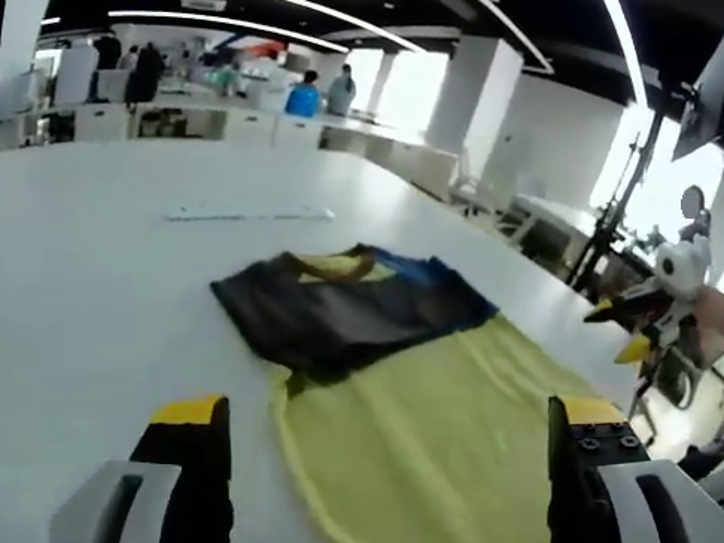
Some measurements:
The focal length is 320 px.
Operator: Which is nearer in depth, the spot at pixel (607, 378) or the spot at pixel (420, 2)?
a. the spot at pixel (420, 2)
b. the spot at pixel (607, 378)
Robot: b
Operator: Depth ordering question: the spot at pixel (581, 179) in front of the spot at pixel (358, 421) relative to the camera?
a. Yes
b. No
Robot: b
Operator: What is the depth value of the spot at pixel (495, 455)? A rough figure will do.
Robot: 0.2 m.
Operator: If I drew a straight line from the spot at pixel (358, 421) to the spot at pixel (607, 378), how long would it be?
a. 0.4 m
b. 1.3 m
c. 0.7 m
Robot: a
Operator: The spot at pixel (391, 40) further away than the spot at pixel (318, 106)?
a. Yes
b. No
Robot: a
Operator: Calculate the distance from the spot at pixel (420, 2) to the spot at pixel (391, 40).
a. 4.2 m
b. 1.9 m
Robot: b
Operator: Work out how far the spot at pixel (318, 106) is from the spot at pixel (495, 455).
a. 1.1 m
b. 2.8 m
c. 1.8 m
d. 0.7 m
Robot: b
